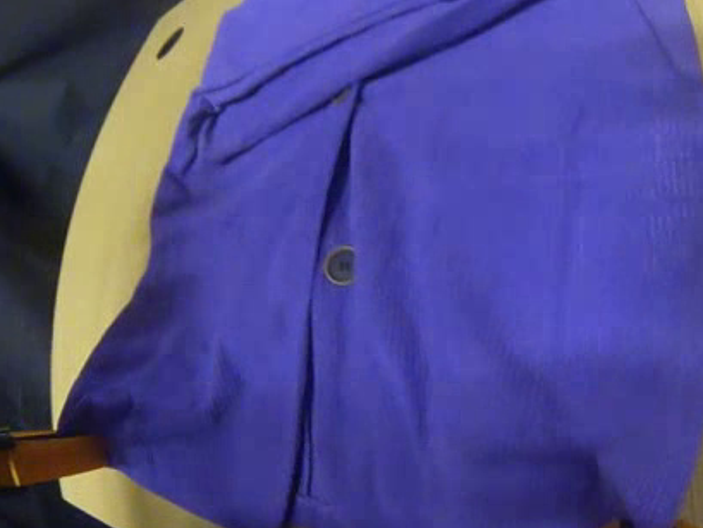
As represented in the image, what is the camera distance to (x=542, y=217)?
0.21m

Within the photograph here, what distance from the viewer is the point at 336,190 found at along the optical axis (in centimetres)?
28.0

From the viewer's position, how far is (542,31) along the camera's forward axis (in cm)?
24.5

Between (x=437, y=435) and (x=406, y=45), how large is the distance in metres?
0.22

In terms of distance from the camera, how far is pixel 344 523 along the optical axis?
0.746ft

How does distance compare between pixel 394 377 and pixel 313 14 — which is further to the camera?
pixel 313 14

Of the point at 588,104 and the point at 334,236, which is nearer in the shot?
the point at 588,104

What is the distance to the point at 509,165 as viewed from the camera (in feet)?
0.74

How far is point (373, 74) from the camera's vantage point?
0.974ft

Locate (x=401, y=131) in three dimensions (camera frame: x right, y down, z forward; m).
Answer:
(0.021, -0.073, 0.270)

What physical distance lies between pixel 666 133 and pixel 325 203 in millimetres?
162

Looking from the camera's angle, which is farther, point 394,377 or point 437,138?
point 437,138

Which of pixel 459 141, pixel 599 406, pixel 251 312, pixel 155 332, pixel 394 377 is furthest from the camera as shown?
pixel 155 332

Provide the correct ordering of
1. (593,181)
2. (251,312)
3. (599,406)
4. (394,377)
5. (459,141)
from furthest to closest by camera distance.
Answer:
1. (251,312)
2. (459,141)
3. (394,377)
4. (593,181)
5. (599,406)

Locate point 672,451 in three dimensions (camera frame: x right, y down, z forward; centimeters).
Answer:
(9.8, 7.0, 14.6)

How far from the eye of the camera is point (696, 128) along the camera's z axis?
0.584ft

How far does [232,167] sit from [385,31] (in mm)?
139

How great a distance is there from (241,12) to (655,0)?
0.40 metres

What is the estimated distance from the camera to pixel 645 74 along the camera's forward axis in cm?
20.1

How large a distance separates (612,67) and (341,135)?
5.51 inches

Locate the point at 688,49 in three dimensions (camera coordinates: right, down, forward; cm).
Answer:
(13.4, -11.2, 19.3)

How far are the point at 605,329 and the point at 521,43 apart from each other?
0.17 m

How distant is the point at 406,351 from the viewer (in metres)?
0.22
